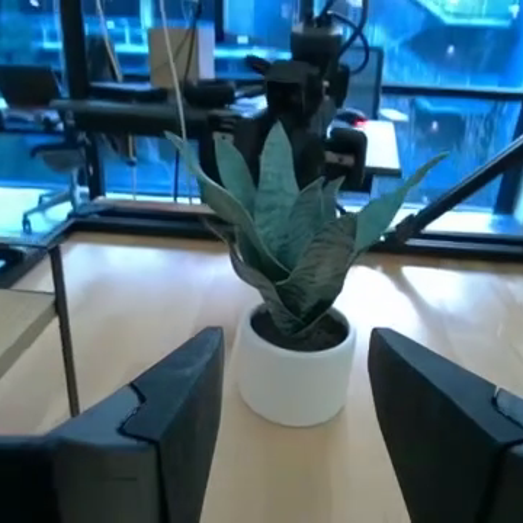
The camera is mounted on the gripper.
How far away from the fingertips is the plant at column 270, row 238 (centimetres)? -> About 25.0 cm
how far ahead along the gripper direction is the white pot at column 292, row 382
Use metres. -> About 0.226 m
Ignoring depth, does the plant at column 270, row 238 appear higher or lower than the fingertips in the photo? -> Higher
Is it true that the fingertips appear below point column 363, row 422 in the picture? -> No
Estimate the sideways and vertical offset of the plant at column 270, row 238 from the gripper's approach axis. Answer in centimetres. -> Left 0.1 cm, then down 4.7 cm
